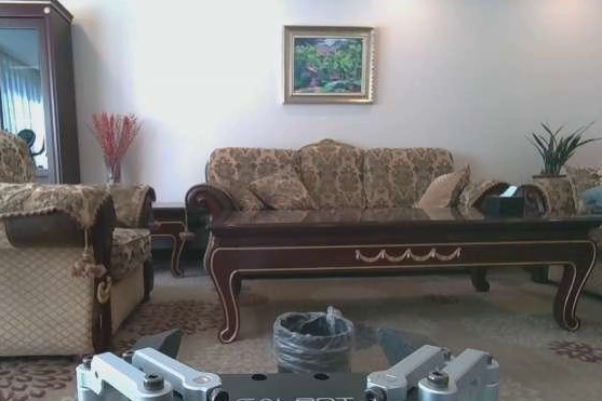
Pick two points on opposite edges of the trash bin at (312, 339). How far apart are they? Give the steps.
Real size ≈ 22.3 cm
Edge pixels: (272, 341), (353, 338)
Apparent size = √((353 − 272)² + (341 − 338)²) = 81 px
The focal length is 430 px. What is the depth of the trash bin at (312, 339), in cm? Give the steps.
Depth = focal length × real size ÷ apparent size = 430 × 22.3 ÷ 81 = 118.4 cm
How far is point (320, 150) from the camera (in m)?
3.545
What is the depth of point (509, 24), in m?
3.704
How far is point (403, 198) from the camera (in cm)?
347.1
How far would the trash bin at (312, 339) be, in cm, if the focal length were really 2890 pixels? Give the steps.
Depth = focal length × real size ÷ apparent size = 2890 × 22.3 ÷ 81 = 795.6 cm
